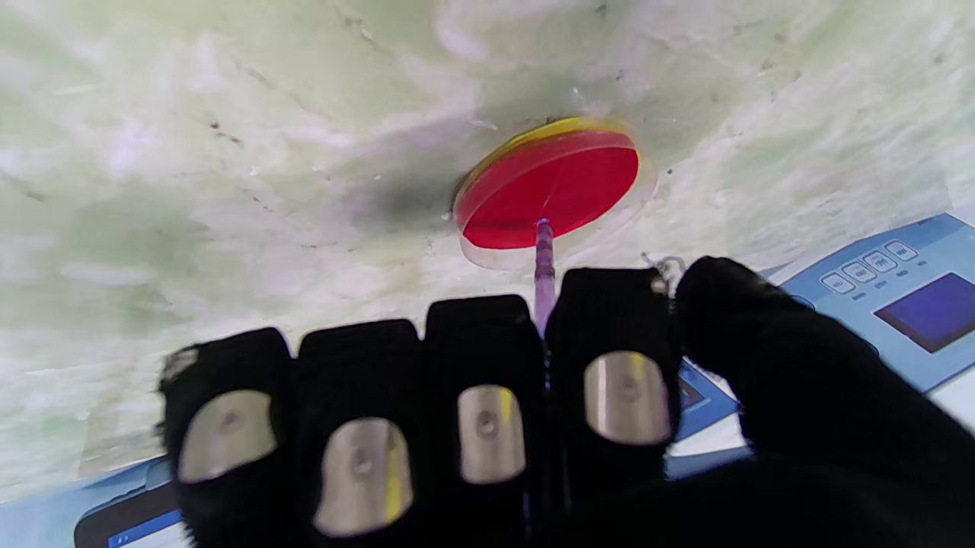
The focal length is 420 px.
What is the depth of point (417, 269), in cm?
20.9
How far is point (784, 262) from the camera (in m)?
0.450
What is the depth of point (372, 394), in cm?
6.4
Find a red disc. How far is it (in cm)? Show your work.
Pixel: (564, 177)
Endpoints: (458, 223), (636, 152)
Apparent span = sqrt((636 - 458)**2 + (223 - 152)**2) = 192 px
Real span ~ 7.4 cm
Distance = focal length * real span / apparent span = 420 * 7.4 / 192 = 16.2 cm
